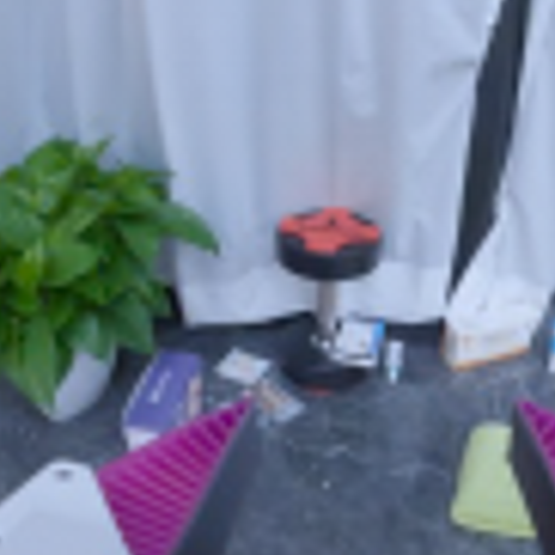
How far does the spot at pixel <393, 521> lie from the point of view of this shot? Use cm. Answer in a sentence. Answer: It's about 64.1 cm away.
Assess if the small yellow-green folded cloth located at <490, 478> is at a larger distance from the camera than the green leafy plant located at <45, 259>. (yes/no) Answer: Yes
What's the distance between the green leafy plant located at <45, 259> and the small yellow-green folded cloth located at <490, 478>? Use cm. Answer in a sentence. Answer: That's roughly 61.7 cm.
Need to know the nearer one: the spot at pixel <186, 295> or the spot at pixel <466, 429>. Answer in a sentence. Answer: The spot at pixel <466, 429> sits closer.
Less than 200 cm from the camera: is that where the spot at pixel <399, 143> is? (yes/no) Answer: Yes
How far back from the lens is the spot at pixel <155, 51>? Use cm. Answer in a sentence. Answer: That's 60.4 cm.
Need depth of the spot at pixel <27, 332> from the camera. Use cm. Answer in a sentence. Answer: It's about 59.2 cm away.
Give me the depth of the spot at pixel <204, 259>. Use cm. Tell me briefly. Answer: Around 86.7 cm.
